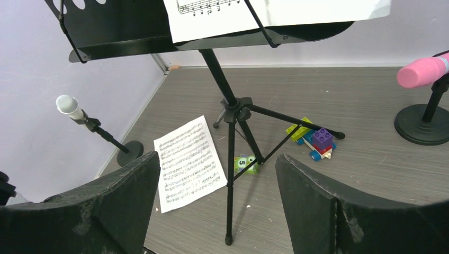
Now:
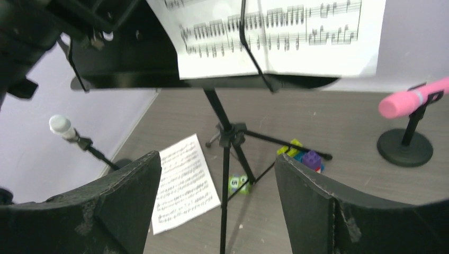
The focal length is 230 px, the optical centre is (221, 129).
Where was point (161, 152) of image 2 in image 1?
[169, 134]
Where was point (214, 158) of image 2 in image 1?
[221, 138]
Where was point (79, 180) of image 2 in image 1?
[91, 162]
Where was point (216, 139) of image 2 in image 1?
[222, 118]
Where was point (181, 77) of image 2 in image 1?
[174, 40]
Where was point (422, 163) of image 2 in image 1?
[444, 141]
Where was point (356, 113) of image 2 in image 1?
[372, 89]
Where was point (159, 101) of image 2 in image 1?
[168, 84]
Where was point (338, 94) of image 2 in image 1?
[352, 70]
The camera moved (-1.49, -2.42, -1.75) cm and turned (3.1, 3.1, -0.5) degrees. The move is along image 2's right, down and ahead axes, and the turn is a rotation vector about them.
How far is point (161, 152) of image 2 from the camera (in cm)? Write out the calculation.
Match in image 1: (169, 134)
Lens distortion: small
Without the rotation = (169, 134) rotated by (-3.1, -3.1, 0.5) degrees = (155, 146)
Parallax in x = 155 - 161 = -6 px, too small to triangulate
Depth ≈ 84.5 cm
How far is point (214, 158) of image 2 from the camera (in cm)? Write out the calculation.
Match in image 1: (221, 138)
Lens distortion: small
Without the rotation = (221, 138) rotated by (-3.1, -3.1, 0.5) degrees = (208, 150)
Parallax in y = 150 - 158 = -8 px, too small to triangulate
Depth ≈ 75.5 cm
